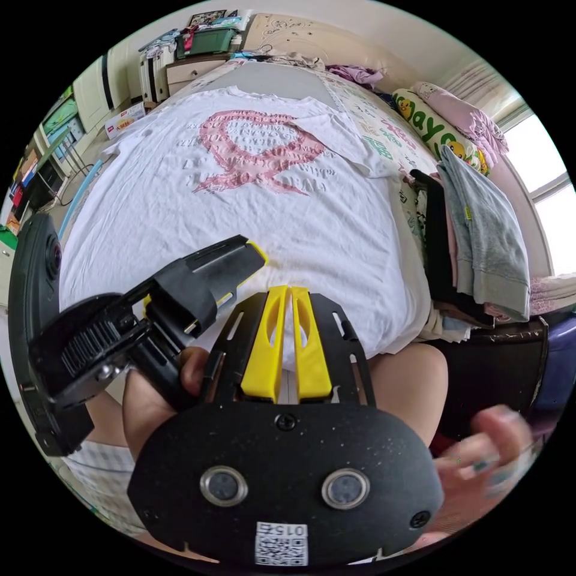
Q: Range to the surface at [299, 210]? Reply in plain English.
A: From the viewpoint of this photo, the surface at [299, 210] is 20.6cm away.
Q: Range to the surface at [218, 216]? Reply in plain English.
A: From the viewpoint of this photo, the surface at [218, 216] is 17.6cm away.
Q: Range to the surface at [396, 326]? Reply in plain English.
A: From the viewpoint of this photo, the surface at [396, 326] is 23.4cm away.
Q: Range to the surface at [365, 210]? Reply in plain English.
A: From the viewpoint of this photo, the surface at [365, 210] is 24.4cm away.
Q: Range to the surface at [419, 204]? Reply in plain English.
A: From the viewpoint of this photo, the surface at [419, 204] is 32.1cm away.
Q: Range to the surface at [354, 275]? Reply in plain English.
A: From the viewpoint of this photo, the surface at [354, 275] is 21.1cm away.
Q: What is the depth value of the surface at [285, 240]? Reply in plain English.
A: From the viewpoint of this photo, the surface at [285, 240] is 19.3cm away.
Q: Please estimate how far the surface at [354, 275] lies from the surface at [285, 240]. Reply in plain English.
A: The segment joining the surface at [354, 275] and the surface at [285, 240] has a length of 10.0cm.
